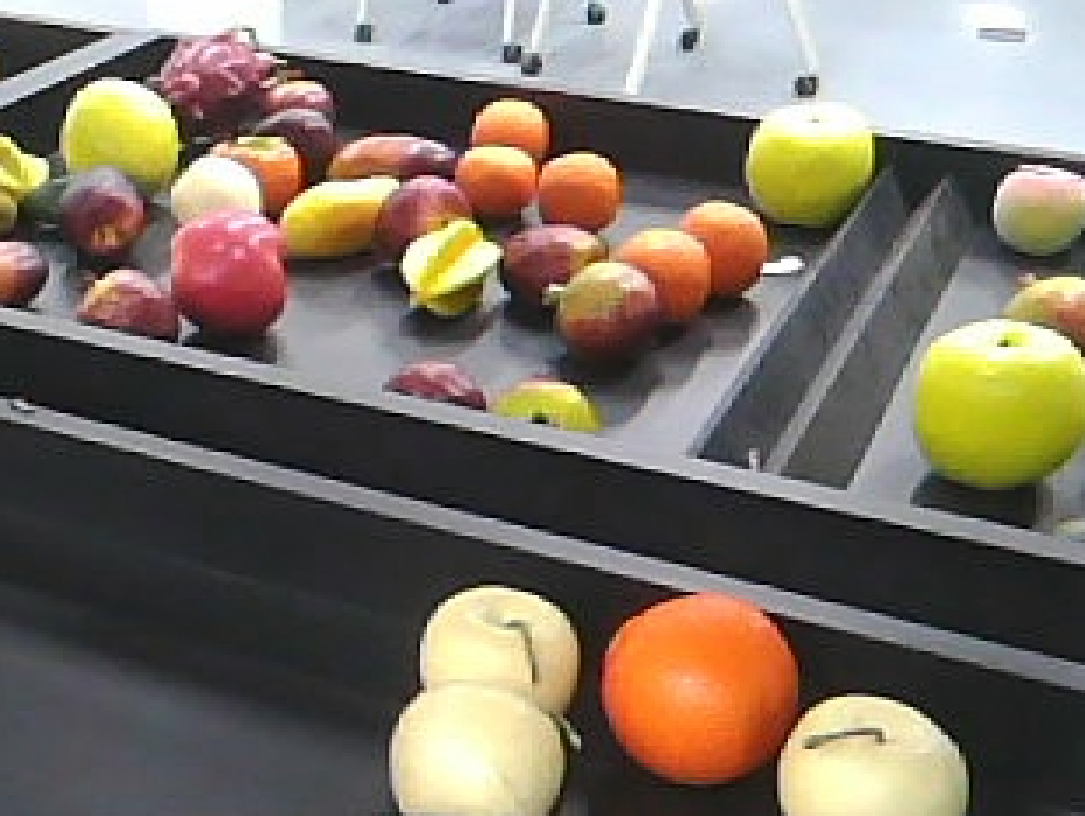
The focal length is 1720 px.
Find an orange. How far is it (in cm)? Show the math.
Location: (701, 674)
Opposite edges: (603, 688), (796, 688)
Apparent span = 796 - 603 = 193 px
Real span: about 9.0 cm
Distance = focal length * real span / apparent span = 1720 * 9.0 / 193 = 80.2 cm
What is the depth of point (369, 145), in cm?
157.5
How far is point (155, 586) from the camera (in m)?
1.024
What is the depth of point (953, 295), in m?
1.398
